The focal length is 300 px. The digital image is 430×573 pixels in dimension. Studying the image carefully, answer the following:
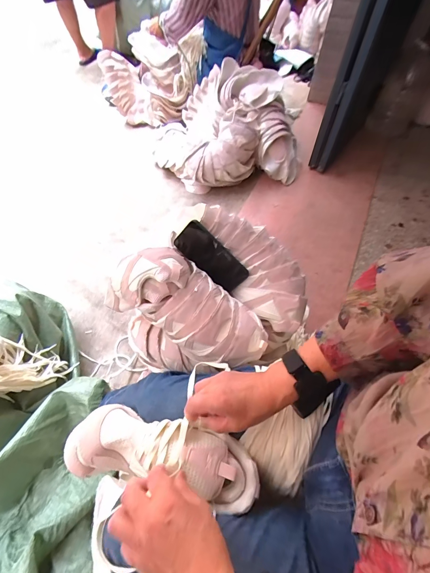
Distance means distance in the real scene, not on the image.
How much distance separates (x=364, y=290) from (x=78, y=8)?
2789 mm

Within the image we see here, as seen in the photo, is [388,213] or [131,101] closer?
[388,213]

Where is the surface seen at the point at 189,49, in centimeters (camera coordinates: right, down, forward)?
(-12.7, -116.8, 148.0)

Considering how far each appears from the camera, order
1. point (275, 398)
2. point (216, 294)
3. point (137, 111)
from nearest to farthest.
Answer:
1. point (275, 398)
2. point (216, 294)
3. point (137, 111)

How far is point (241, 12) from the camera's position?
4.523ft

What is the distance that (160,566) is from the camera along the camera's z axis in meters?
0.27

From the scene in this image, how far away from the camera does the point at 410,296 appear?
0.937ft

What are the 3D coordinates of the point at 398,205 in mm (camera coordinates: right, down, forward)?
(842, -372, 1383)

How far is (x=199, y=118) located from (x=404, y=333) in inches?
54.10

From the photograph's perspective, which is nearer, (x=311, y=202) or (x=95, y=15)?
(x=311, y=202)

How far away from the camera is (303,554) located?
0.34 metres

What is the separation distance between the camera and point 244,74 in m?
1.36

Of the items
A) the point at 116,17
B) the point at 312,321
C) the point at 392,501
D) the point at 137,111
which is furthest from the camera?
the point at 116,17

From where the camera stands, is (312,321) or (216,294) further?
(312,321)

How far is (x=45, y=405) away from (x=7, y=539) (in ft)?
0.95

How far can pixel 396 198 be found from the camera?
55.55 inches

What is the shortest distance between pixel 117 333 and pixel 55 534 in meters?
0.53

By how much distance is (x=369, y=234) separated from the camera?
1264mm

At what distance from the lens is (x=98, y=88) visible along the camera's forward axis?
7.033 ft

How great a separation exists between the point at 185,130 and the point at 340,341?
1.44 metres

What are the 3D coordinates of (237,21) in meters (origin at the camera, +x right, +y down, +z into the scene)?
(0.107, -1.246, 1.414)

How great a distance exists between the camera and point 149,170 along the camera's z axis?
154.5cm

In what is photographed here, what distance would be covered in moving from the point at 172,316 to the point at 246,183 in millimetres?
1047
